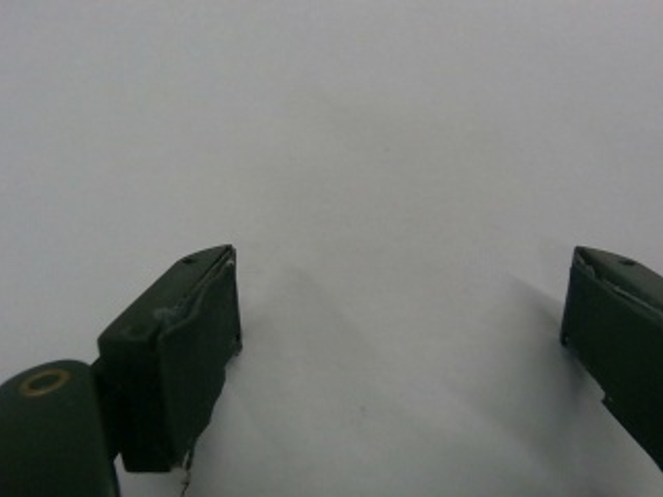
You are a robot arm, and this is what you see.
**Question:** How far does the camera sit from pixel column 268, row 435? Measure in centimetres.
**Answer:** roughly 9.7 centimeters

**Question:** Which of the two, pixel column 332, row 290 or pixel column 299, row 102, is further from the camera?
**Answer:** pixel column 299, row 102

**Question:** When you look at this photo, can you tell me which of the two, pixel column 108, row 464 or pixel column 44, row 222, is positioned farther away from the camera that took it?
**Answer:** pixel column 44, row 222

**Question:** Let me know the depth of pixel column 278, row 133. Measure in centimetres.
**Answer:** roughly 13.7 centimeters

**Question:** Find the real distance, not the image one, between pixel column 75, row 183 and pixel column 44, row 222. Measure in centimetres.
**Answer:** roughly 1.4 centimeters

